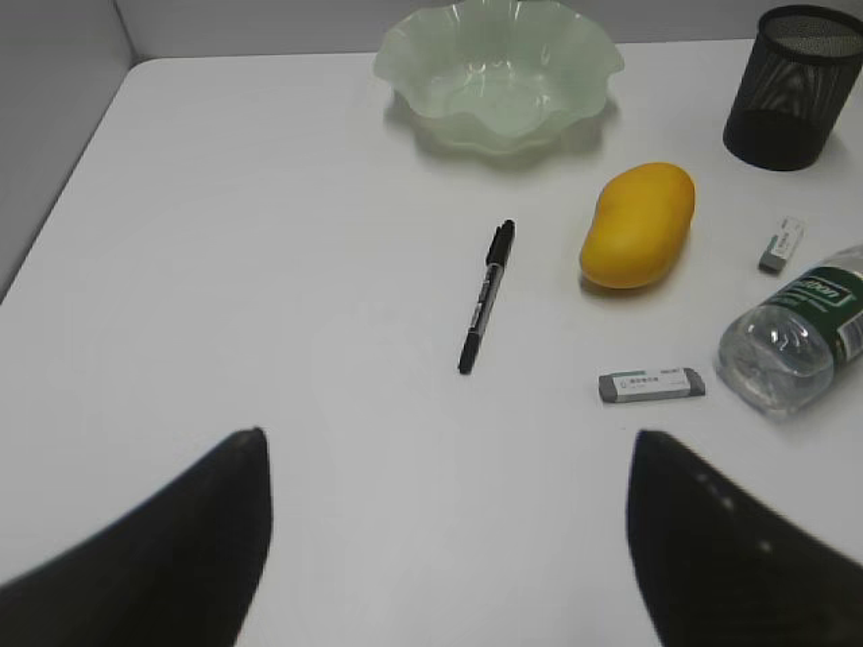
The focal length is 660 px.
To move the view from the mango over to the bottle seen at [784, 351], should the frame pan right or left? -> Right.
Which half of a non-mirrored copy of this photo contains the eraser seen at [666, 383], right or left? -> Right.
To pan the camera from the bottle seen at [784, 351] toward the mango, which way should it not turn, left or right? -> Right.
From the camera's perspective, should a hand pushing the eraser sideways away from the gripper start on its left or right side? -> Left.
